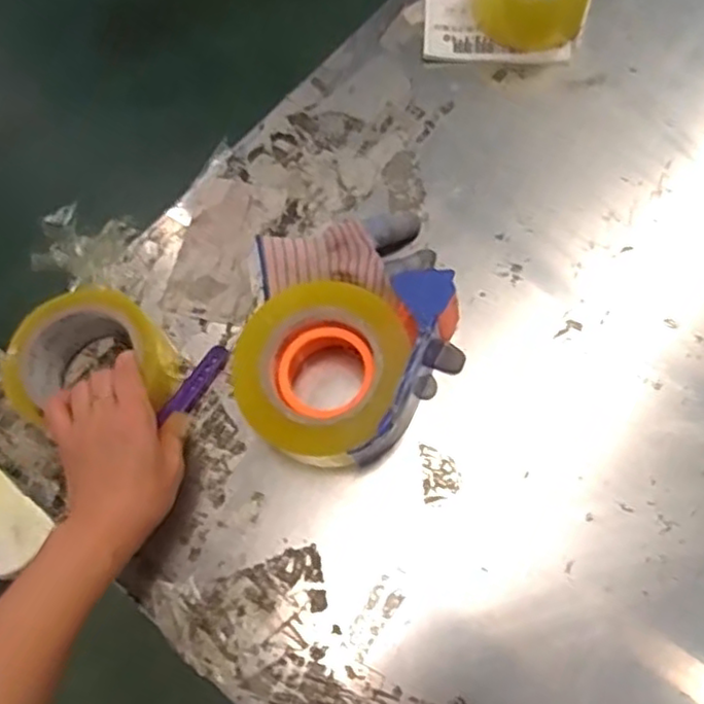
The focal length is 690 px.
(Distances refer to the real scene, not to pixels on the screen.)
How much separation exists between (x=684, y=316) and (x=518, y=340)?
13.2 centimetres

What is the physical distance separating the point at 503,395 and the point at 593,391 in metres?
0.07

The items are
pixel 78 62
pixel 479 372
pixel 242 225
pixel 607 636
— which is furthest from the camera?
pixel 78 62

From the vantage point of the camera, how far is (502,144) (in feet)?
1.98

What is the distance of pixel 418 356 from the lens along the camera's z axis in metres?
0.48

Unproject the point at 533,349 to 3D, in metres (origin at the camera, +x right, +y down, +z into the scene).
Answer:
(0.145, -0.002, 0.545)

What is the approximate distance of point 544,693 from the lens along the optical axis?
1.497 ft

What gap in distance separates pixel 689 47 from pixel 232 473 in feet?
1.77

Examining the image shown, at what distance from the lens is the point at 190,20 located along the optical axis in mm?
1777

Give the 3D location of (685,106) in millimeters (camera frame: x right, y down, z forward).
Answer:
(291, -213, 596)

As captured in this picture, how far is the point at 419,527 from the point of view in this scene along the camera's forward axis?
1.661 ft

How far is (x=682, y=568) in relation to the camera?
1.557 feet

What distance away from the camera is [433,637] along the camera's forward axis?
18.79 inches

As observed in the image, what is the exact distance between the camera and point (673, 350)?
1.717 feet

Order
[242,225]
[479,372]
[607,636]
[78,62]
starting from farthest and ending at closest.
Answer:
1. [78,62]
2. [242,225]
3. [479,372]
4. [607,636]

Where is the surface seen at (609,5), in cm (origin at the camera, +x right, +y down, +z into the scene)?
(23.3, -31.1, 62.8)

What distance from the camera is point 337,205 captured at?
600 millimetres

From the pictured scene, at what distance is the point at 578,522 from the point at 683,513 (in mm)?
78

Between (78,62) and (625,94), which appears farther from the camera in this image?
(78,62)

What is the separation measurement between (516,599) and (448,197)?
0.33 metres

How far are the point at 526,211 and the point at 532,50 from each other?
15.6cm

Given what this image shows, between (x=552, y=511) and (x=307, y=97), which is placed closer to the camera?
(x=552, y=511)

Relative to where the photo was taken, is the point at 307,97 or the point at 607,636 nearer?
the point at 607,636
